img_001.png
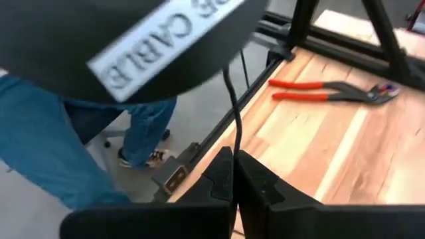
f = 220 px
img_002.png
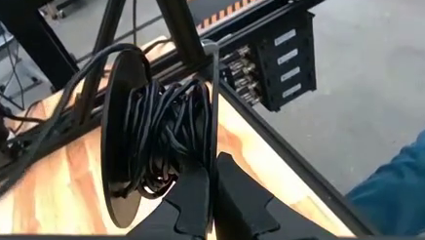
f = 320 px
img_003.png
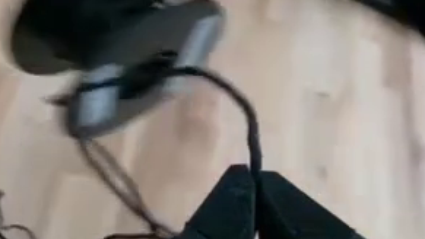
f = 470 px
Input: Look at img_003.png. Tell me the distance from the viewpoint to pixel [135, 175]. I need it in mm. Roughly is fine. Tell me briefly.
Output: That's 413 mm.
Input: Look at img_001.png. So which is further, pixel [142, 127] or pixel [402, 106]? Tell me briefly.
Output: Pixel [142, 127] is further.
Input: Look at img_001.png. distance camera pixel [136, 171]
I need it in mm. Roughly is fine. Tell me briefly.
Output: 1148 mm from the camera.
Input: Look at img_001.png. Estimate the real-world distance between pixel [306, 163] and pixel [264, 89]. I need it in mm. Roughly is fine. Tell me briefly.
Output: Close to 174 mm.
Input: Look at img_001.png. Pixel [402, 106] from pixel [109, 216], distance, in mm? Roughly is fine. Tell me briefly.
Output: About 533 mm apart.
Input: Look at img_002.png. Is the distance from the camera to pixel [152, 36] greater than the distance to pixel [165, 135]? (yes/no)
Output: yes
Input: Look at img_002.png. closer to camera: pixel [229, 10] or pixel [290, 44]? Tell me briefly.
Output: Pixel [290, 44], I think.
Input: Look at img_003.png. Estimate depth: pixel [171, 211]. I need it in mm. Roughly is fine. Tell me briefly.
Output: It's 416 mm away.
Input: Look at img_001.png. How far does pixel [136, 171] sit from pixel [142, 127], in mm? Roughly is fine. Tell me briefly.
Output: 447 mm
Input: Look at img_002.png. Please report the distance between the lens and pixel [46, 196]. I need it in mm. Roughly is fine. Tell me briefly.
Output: 448 mm from the camera.
